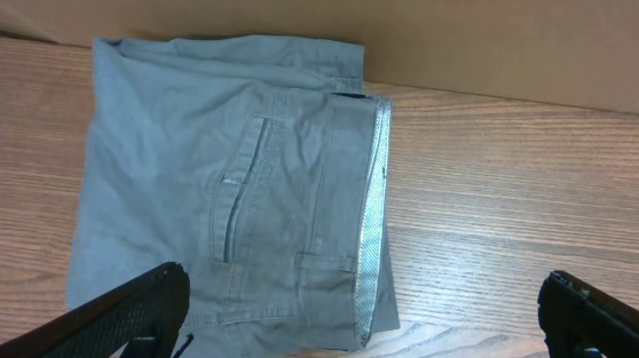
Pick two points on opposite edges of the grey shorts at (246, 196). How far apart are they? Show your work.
Actual span ≈ 25.2 cm
Endpoints: (80, 200), (385, 193)
Span in the image = √((385 − 80)² + (200 − 193)²) = 305 px
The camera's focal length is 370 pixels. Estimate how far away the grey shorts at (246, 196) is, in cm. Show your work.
Depth = focal length × actual span ÷ span in the image = 370 × 25.2 ÷ 305 = 30.6 cm
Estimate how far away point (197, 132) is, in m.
0.33
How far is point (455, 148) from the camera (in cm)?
41.9
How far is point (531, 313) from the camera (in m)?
0.36
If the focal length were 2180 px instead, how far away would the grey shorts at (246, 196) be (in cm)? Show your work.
Depth = focal length × actual span ÷ span in the image = 2180 × 25.2 ÷ 305 = 180.1 cm
